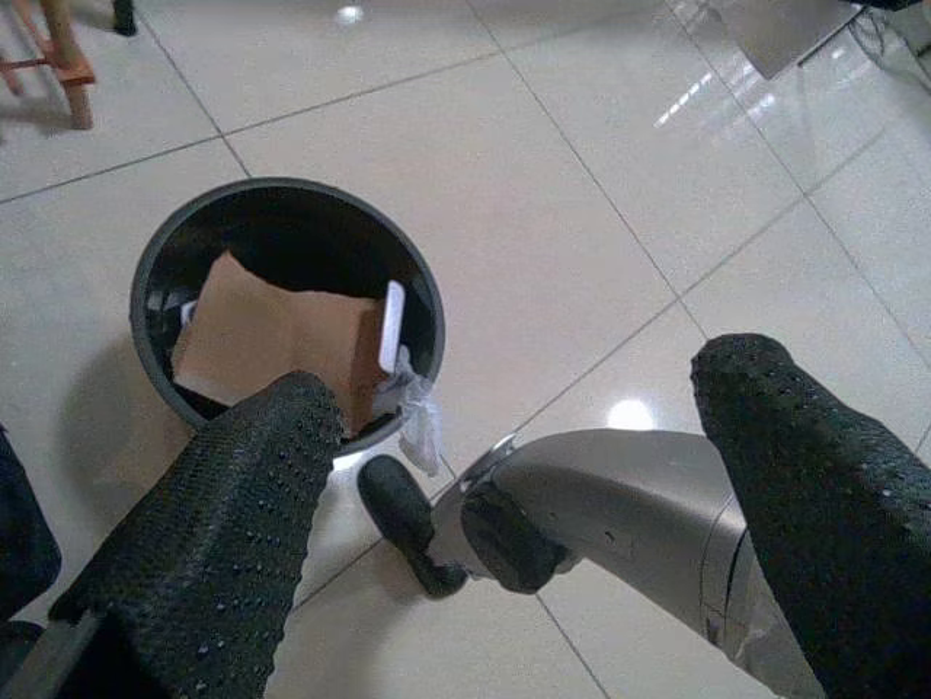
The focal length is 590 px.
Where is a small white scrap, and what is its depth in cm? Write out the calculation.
Pixel: (392, 324)
Edge pixels: (387, 371), (397, 281)
Apparent span = sqrt((397 - 387)^2 + (371 - 281)^2) = 91 px
Real span ≈ 8.2 cm
Depth = focal length * real span / apparent span = 590 * 8.2 / 91 = 53.2 cm
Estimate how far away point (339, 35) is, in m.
0.84
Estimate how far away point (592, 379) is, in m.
0.86
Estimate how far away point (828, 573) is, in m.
0.07
